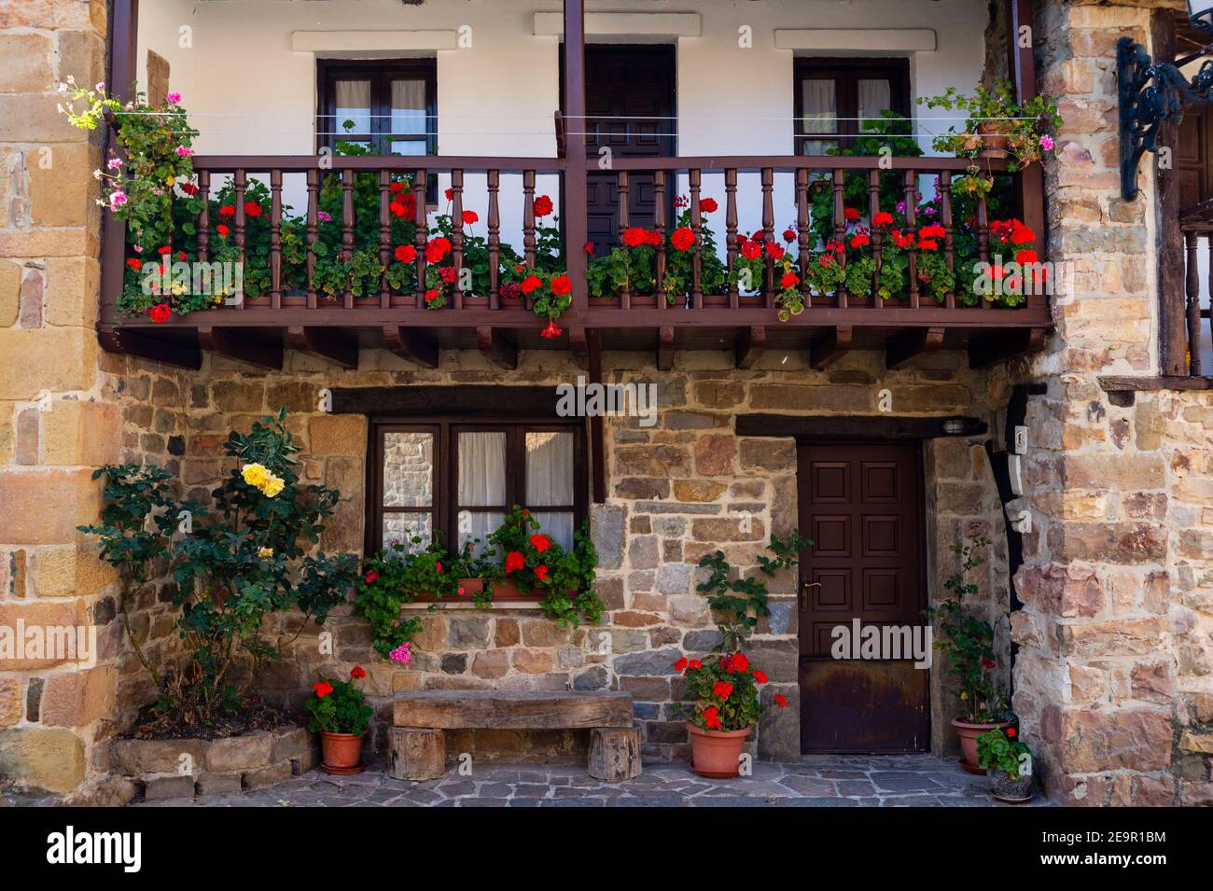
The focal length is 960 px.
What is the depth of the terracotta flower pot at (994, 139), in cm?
519.5
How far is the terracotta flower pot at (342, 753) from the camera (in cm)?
575.8
